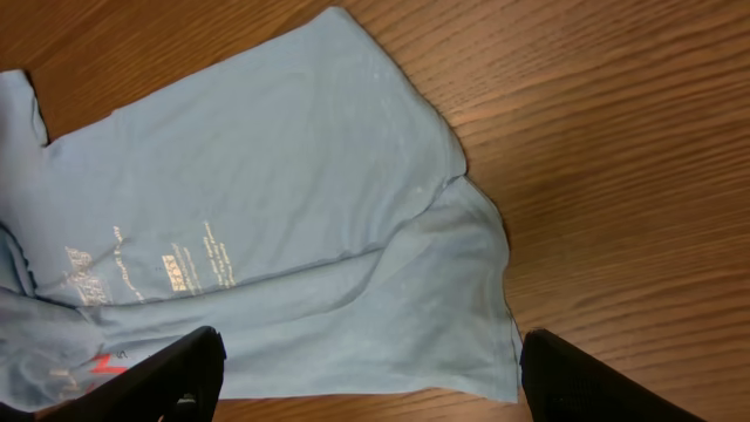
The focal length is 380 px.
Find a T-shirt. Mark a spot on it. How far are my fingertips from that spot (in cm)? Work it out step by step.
Where the fingertips would meet: pixel (370, 349), depth ≈ 9.5 cm
T-shirt: pixel (270, 201), depth ≈ 34.7 cm
Forward = object depth − fingertip depth = 34.7 − 9.5 = 25.2 cm
Right of the fingertips ≈ -9.2 cm
Down from the fingertips ≈ -4.3 cm
Distance = √(forward² + right² + down²) = √(25.2² + (-9.2)² + (-4.3)²) = 27.2 cm
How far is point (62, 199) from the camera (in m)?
0.43
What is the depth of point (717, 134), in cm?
23.9
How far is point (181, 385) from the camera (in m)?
0.07
